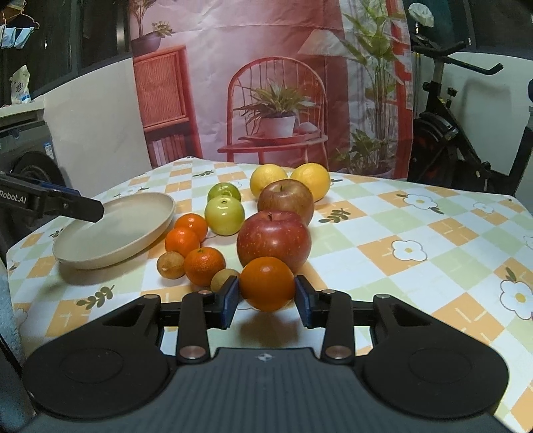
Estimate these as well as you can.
Ranked by vertical place in the image, with rank 1 nearest the top edge, which of the green fruit at (223, 188) or the round orange at (267, 284) has the higher-numbered rank? The round orange
Mirror this picture across its vertical midline: is the plate at (132, 223) now right or left of centre? Right
If you ran a tape measure from the lens to each object, which of the green fruit at (223, 188) or the round orange at (267, 284) would give the smaller reading? The round orange
Suppose we store range-from-camera for the red apple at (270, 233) and the green fruit at (223, 188). Which gets the minimum of the two ranges, the red apple or the green fruit at (223, 188)? The red apple
